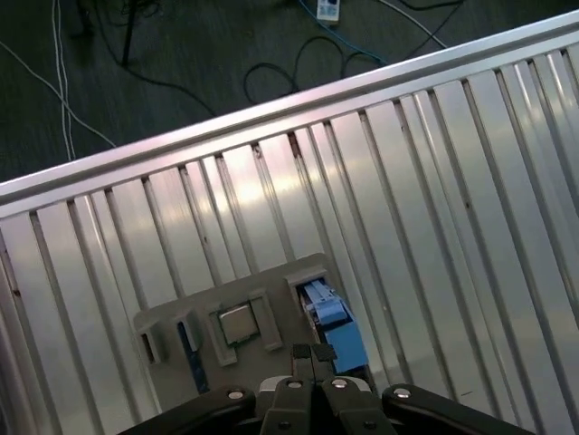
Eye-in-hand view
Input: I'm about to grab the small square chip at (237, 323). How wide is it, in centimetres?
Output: 3
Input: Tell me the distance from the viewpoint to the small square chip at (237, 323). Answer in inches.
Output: 14
